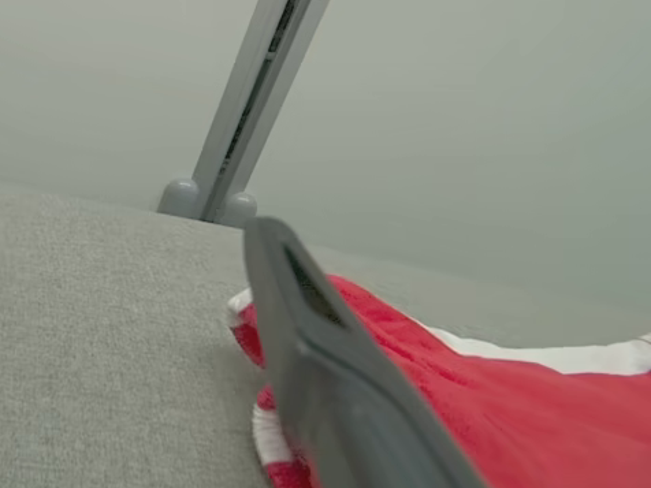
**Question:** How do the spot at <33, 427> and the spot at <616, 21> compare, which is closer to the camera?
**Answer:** the spot at <33, 427>

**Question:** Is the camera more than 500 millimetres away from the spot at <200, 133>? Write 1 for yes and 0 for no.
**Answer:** 1

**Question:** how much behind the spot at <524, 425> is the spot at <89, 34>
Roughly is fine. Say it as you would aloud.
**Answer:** three hundred ten millimetres

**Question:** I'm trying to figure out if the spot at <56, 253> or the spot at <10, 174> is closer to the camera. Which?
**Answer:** the spot at <56, 253>

